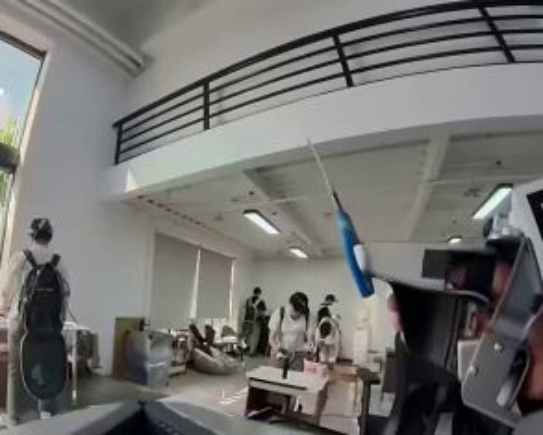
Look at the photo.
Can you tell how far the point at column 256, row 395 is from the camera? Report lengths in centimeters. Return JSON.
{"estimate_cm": 225.4}

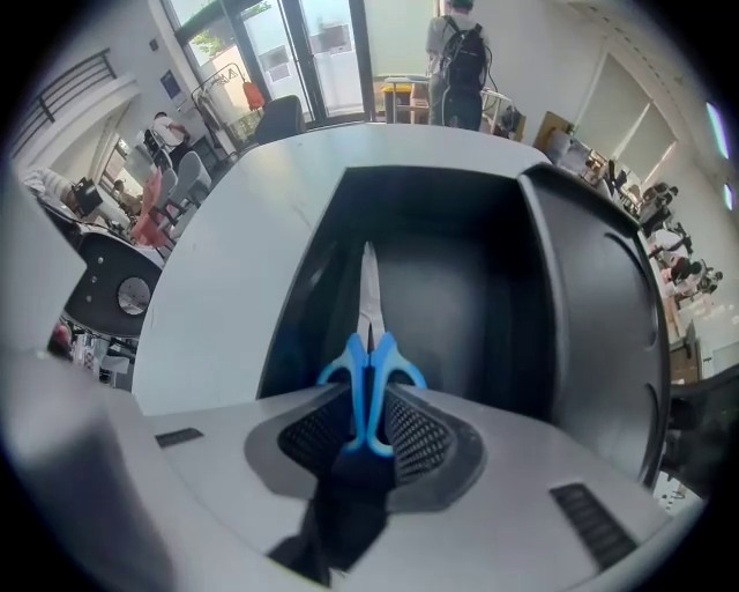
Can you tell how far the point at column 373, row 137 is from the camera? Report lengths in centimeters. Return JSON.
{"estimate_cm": 30.7}

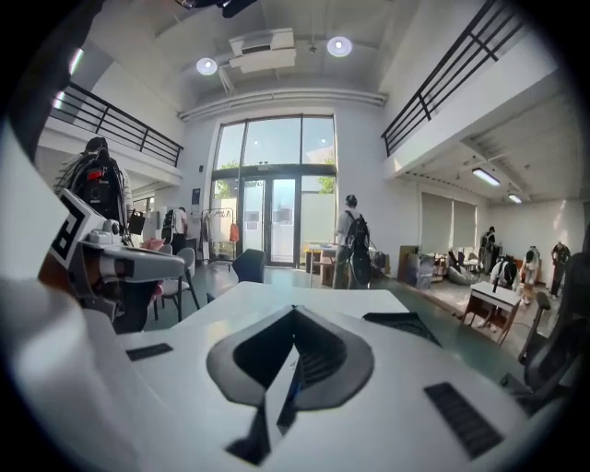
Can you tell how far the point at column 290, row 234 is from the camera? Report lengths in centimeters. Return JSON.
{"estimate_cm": 362.5}

